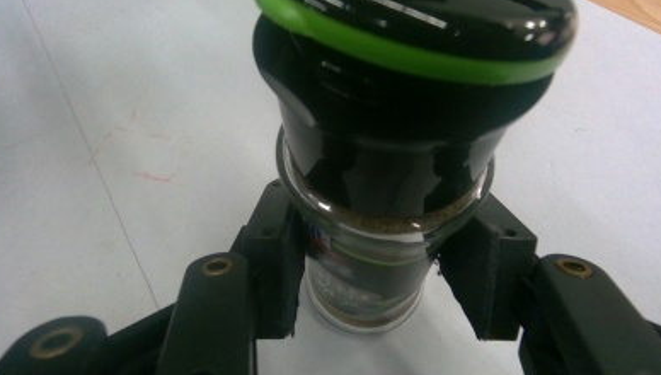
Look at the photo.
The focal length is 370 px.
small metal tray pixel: not in this picture
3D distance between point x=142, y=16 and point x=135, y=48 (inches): 1.3
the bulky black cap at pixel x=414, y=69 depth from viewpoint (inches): 1.7
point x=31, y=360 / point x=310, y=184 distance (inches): 1.8
